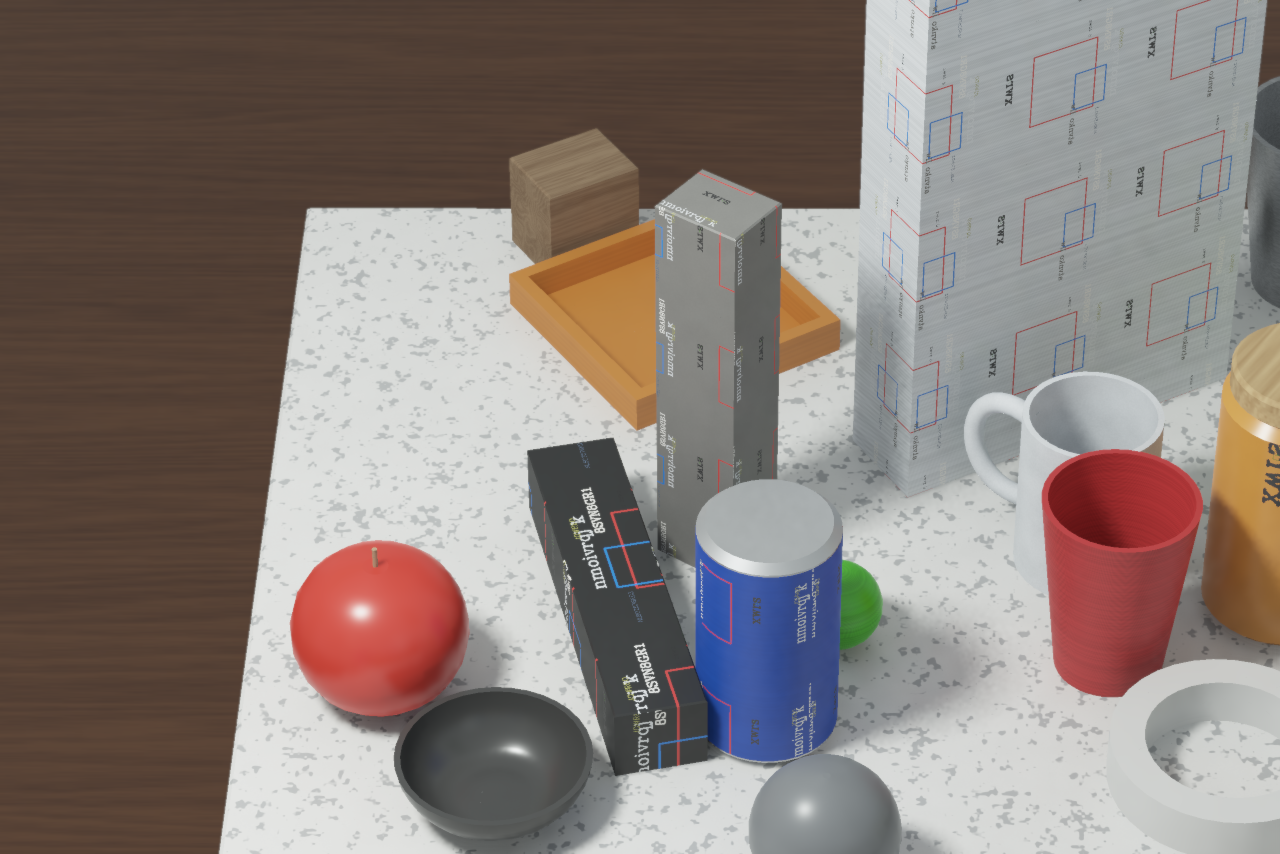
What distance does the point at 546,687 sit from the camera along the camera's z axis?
6.084 ft

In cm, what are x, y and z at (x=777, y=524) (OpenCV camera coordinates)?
(6.1, 4.4, 175.7)

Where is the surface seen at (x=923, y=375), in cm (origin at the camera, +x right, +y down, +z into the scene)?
(13.8, -2.5, 191.4)

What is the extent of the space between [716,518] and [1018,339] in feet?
0.805

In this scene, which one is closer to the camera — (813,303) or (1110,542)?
(1110,542)

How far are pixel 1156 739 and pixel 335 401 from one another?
472 millimetres

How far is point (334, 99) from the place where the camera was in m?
3.439

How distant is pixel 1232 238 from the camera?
1972mm

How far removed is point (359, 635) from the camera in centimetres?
179.0

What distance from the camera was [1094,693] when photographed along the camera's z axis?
1846mm

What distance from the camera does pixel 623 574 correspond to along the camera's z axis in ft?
6.098

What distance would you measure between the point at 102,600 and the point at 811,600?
49.97 inches

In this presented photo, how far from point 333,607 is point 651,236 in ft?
1.279

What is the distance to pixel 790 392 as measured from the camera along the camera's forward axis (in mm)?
2027

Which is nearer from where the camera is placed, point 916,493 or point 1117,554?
point 1117,554

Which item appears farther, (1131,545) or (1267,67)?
(1267,67)

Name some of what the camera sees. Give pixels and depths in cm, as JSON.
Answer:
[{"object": "bowl", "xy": [493, 762], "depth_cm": 180.9}, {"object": "box", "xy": [617, 608], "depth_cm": 184.0}]

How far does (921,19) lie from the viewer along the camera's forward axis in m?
1.787
